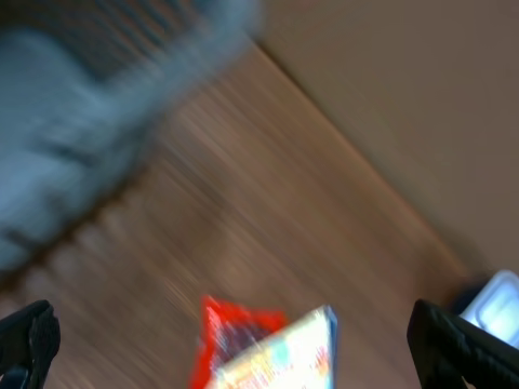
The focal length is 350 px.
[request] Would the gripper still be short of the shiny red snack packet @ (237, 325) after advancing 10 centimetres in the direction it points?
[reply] Yep
